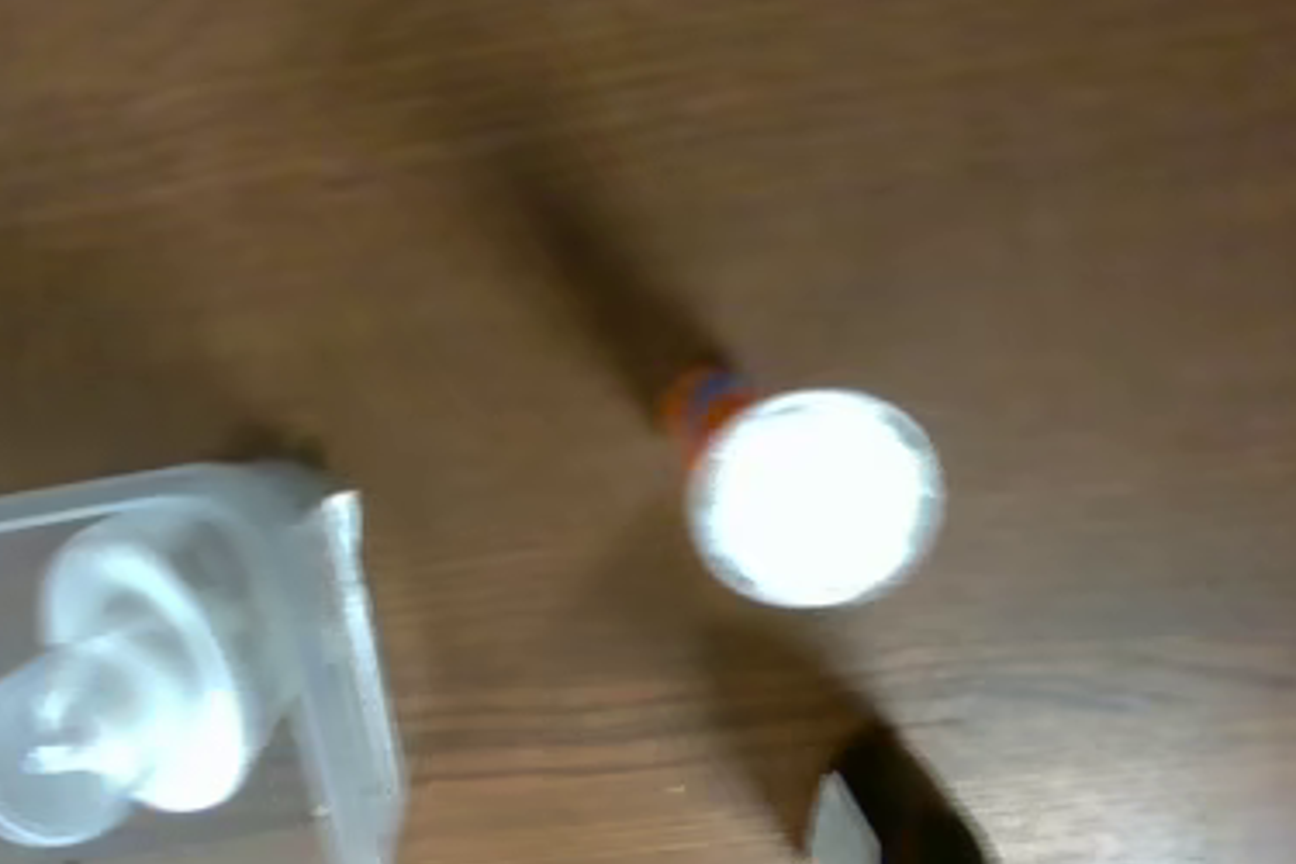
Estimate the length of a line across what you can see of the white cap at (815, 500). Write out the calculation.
Actual size ≈ 3.4 cm
Edge pixels: (815, 392), (815, 606)
Size in pixels = 606 - 392 = 214 px
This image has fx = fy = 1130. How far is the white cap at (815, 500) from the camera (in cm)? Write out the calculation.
Distance = focal length × actual size / size in pixels = 1130 × 3.4 / 214 = 18.0 cm
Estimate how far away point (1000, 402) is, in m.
0.303
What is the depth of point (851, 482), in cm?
17.3
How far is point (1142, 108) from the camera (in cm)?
28.3
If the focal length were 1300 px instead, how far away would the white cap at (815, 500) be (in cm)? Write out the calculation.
Distance = focal length × actual size / size in pixels = 1300 × 3.4 / 214 = 20.7 cm
